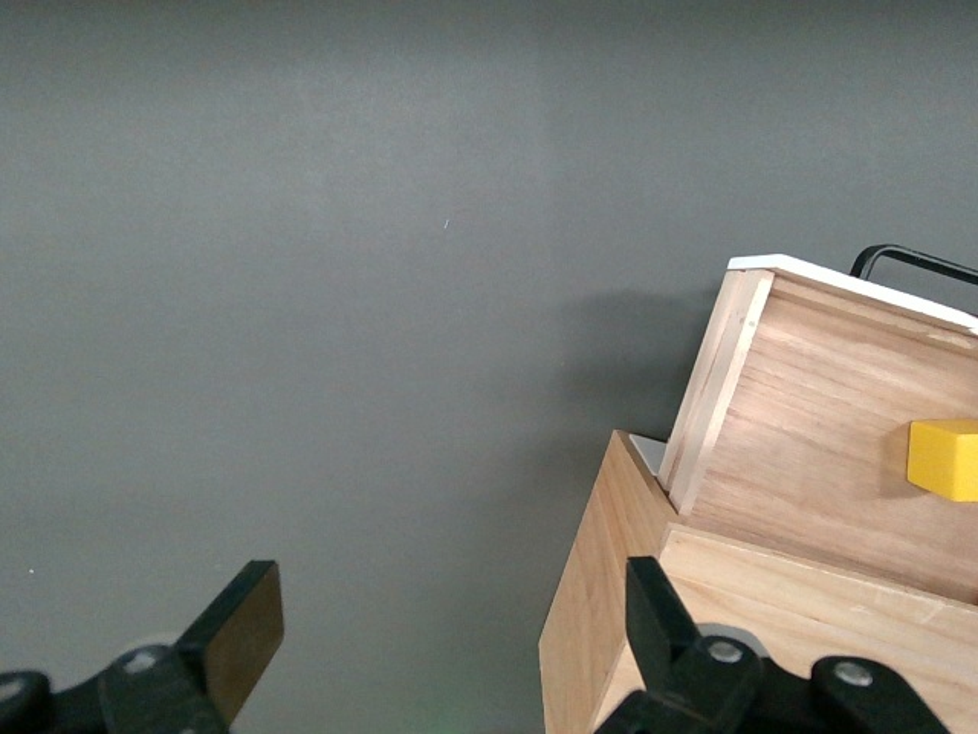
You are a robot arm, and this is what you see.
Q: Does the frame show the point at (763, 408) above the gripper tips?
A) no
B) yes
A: B) yes
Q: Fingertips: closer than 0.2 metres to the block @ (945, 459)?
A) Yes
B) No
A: B) No
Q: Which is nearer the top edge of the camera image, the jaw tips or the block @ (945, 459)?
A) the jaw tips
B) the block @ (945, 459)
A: B) the block @ (945, 459)
